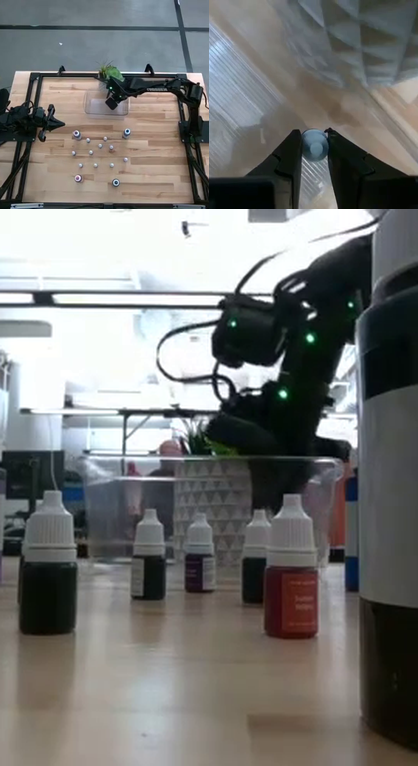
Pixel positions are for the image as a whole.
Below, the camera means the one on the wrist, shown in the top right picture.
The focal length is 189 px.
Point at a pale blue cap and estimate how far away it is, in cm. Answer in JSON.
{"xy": [312, 144], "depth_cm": 9.8}
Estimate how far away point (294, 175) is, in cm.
6.7
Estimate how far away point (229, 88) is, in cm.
16.3
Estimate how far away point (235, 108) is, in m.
0.162
